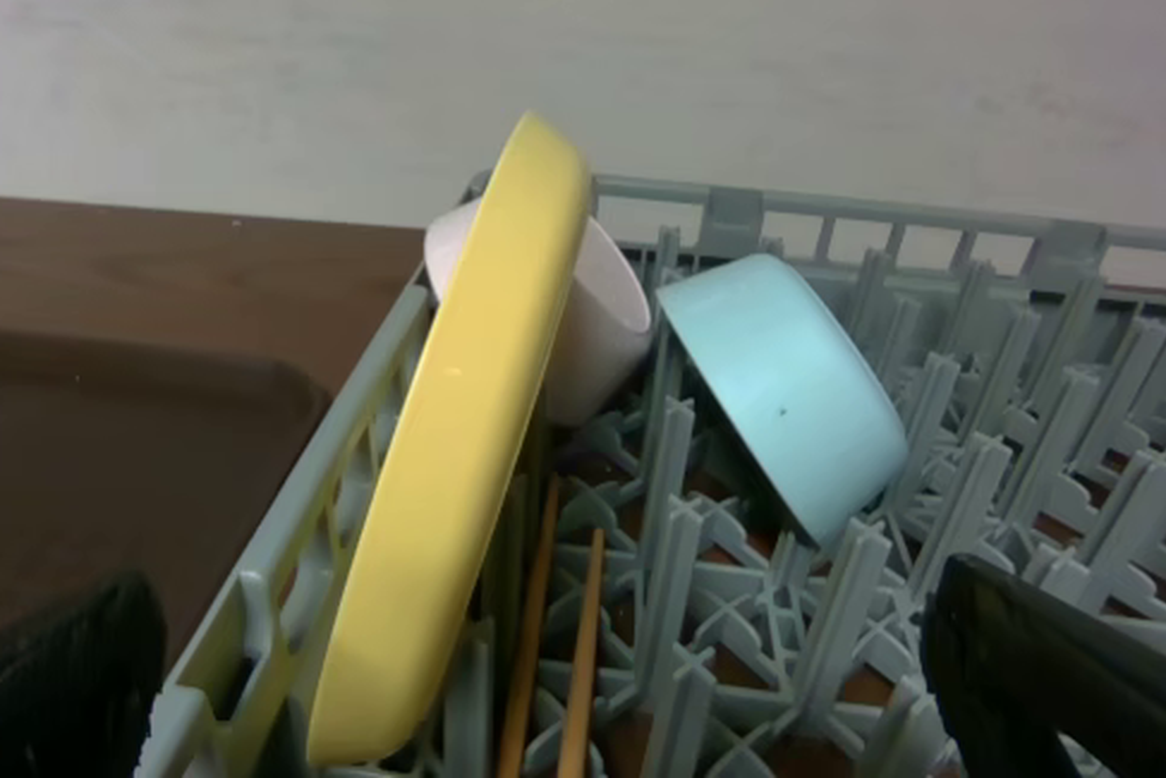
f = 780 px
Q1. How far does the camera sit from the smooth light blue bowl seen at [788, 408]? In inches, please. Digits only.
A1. 10.2

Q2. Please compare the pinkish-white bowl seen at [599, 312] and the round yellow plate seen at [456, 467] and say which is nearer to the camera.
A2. round yellow plate

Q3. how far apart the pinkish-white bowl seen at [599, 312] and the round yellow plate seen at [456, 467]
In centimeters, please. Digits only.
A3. 19.2

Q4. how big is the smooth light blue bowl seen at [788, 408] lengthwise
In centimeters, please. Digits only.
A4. 10.3

